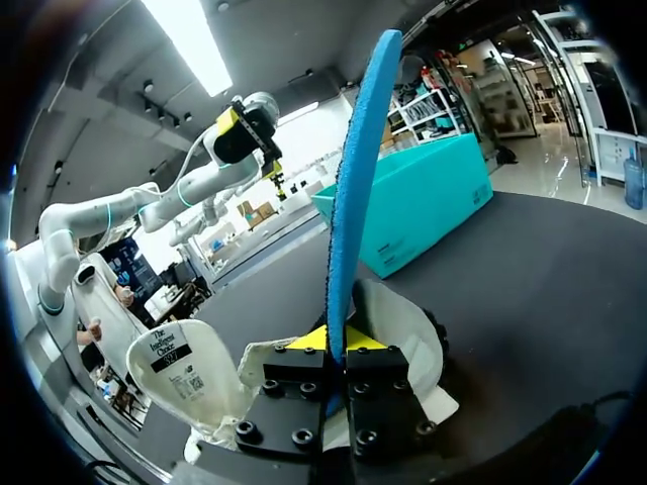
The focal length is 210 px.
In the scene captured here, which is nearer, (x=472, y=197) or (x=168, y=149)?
(x=472, y=197)

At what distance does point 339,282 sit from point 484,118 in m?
3.714

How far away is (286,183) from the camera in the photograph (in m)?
3.876

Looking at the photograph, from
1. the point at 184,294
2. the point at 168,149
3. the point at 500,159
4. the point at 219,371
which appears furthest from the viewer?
the point at 168,149

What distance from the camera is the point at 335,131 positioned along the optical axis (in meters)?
4.332

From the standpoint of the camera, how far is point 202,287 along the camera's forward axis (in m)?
2.097

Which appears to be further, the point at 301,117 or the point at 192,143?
the point at 301,117

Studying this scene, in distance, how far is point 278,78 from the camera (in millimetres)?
3322

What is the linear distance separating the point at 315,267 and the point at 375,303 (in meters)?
0.396

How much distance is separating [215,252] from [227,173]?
14.038 feet

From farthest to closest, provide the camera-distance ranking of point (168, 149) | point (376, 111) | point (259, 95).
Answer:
point (168, 149) > point (259, 95) > point (376, 111)

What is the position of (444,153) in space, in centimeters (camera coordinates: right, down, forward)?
(17.6, -15.8, 29.3)

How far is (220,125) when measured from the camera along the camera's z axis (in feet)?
0.676

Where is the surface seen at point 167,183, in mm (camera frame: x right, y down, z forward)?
(-4086, -1573, 3707)

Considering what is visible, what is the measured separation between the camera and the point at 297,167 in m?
4.348

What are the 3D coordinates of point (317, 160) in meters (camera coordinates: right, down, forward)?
(-0.368, -1.664, 3.734)

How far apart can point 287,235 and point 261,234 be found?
0.729m

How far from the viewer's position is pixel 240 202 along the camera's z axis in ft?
13.430

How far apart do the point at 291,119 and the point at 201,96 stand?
2.151m

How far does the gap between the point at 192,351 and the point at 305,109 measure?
511.9 centimetres

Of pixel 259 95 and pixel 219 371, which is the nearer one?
pixel 219 371

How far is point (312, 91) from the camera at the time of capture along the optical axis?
394.9cm

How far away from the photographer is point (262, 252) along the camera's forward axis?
1155 millimetres
